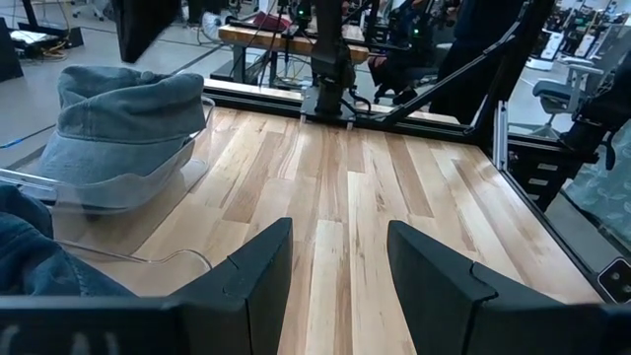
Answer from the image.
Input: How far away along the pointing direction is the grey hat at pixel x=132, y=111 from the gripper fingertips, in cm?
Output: 27.7
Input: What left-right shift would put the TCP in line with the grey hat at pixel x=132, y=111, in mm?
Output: left: 227
